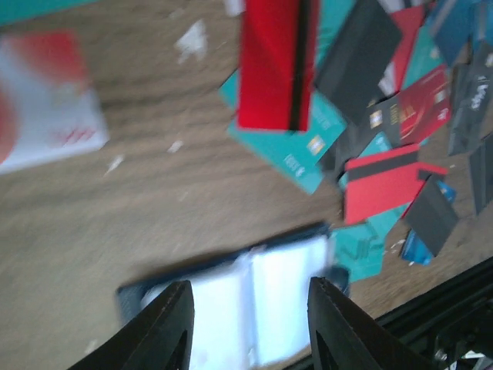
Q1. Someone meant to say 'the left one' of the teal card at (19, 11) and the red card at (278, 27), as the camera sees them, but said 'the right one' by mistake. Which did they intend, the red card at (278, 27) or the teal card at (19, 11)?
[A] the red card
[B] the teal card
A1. [B]

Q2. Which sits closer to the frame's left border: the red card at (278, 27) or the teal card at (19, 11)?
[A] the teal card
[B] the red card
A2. [A]

